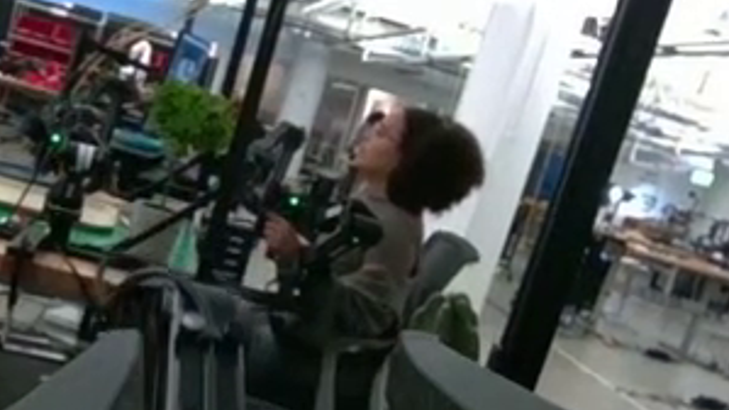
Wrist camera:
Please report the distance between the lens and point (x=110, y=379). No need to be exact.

3 in.

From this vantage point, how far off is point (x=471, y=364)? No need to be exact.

4 in.

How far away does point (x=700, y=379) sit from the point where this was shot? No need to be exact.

240 in.

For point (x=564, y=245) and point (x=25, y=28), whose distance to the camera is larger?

Point (x=25, y=28).

